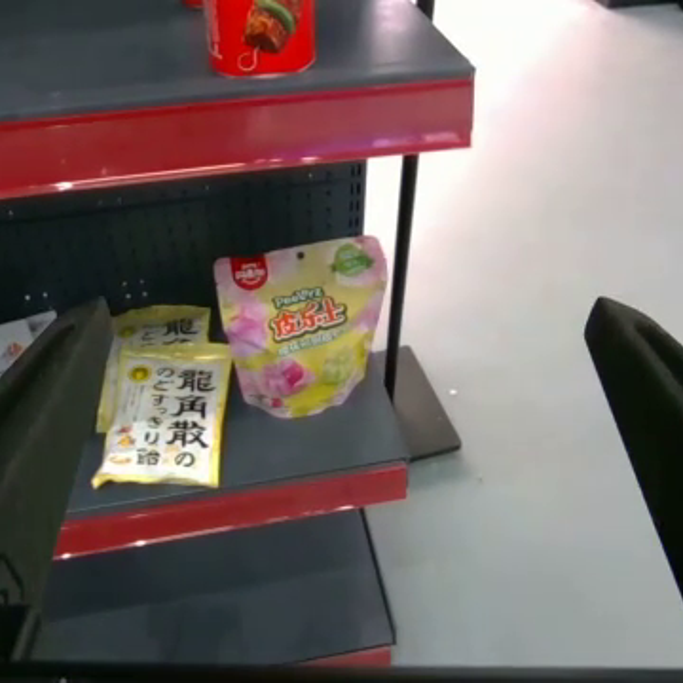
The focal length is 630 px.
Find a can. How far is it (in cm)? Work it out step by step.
Pixel: (258, 29)
Edge pixels: (209, 37), (313, 37)
Apparent span = 313 - 209 = 104 px
Actual span ≈ 5.9 cm
Distance from the camera = focal length × actual span / apparent span = 630 × 5.9 / 104 = 35.7 cm
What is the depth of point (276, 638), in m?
0.94
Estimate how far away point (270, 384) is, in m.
0.68
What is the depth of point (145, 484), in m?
0.65
